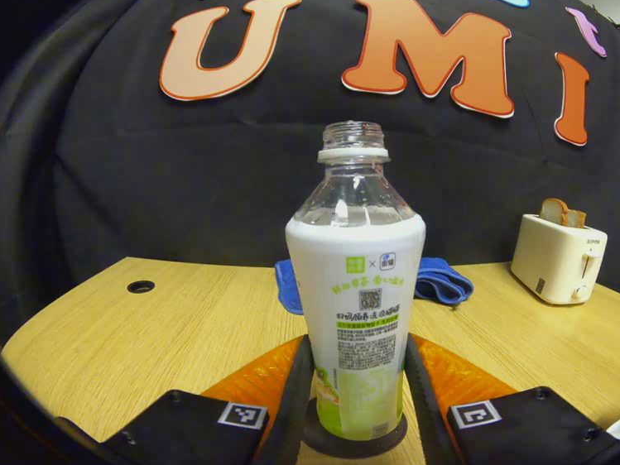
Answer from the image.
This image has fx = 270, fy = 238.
The spot at pixel 174,230 is how far from the camera? Round it. Say it as you would aloud. -> Forty-eight centimetres.
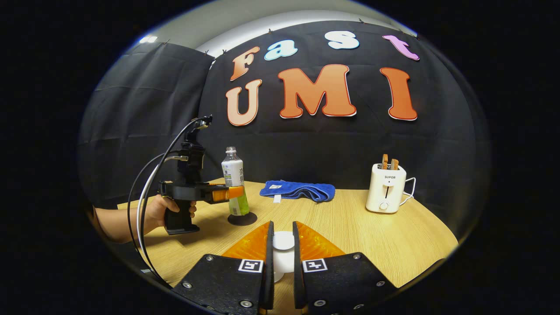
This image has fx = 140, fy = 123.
The spot at pixel 191,74 is how far from the camera? Round it. Say it as you would aloud. -> Eighty centimetres.
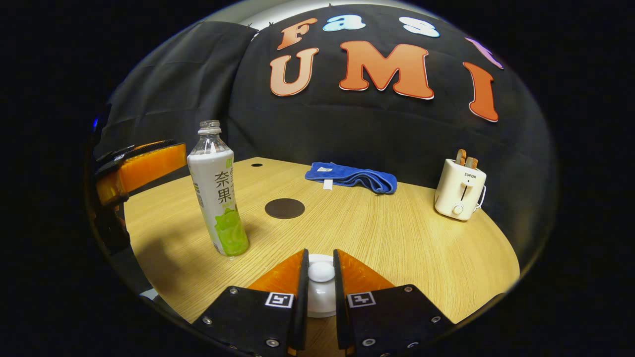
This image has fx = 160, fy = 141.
The spot at pixel 432,85 is how far from the camera? Round it. Say it as you would aloud. -> Thirty-three centimetres.
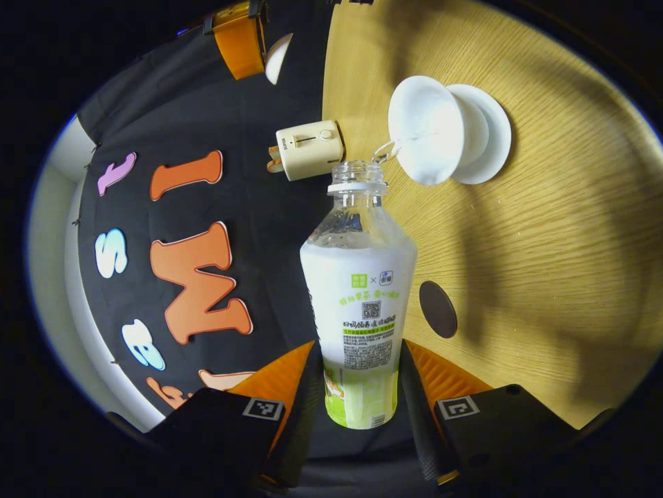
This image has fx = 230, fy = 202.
The spot at pixel 465,103 is how far from the camera? Round it. Say it as you would aloud. -> Eight centimetres.
